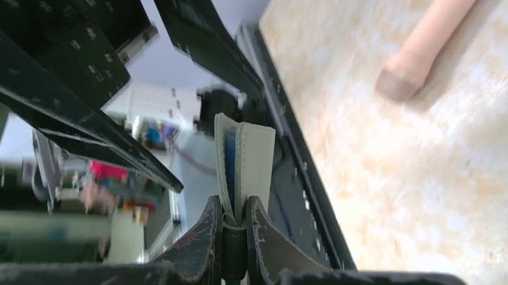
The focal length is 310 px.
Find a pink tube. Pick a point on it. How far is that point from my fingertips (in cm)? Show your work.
Where the fingertips would meet: at (238, 202), depth ≈ 14.9 cm
Pink tube: at (401, 79), depth ≈ 33.1 cm
Forward = object depth - fingertip depth = 33.1 - 14.9 = 18.2 cm
Right of the fingertips ≈ 16.8 cm
Down from the fingertips ≈ -10.6 cm
Distance = sqrt(forward^2 + right^2 + down^2) = sqrt(18.2^2 + 16.8^2 + (-10.6)^2) = 26.9 cm
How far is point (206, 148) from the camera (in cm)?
85.6
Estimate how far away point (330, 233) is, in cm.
44.4
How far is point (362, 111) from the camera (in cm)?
42.2
